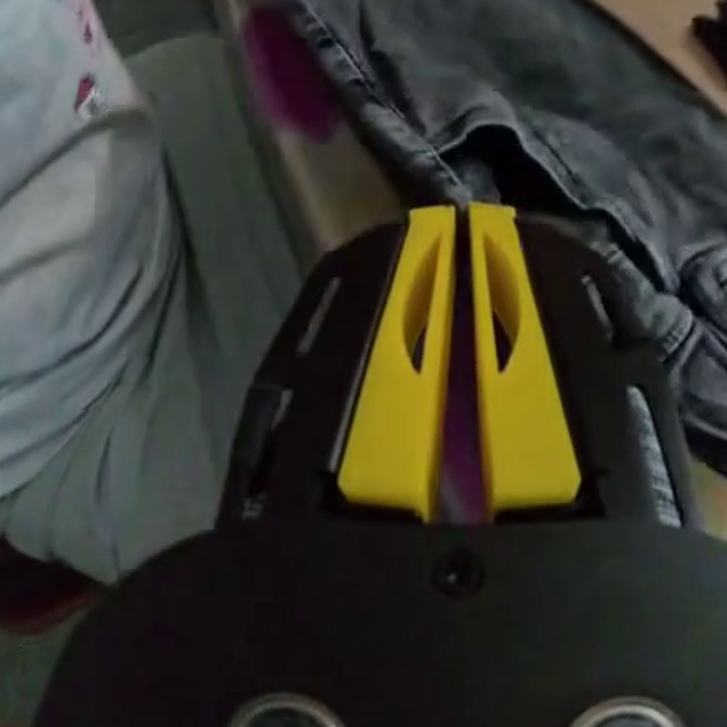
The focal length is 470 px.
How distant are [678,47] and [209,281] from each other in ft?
2.15

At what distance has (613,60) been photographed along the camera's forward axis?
38.9cm

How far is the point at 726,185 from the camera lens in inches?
11.93

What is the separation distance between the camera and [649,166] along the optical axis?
1.049 feet

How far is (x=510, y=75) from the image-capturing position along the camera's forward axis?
1.254 ft

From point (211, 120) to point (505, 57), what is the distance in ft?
1.29

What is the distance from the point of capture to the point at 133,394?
0.40 meters

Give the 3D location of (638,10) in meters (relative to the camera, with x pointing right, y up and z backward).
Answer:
(0.381, 0.483, -0.449)

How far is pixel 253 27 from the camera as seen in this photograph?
44.6cm

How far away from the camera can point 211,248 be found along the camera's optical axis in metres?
0.49

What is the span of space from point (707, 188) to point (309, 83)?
0.39 m

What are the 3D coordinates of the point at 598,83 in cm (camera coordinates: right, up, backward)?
(23.7, 27.8, -37.6)

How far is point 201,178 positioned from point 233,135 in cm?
8.0

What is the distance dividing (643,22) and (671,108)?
23.5cm

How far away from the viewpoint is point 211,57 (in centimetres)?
62.7

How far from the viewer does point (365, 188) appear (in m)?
0.35

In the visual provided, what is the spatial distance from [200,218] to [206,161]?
88 millimetres

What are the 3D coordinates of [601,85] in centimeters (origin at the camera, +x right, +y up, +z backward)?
(24.0, 27.5, -37.4)
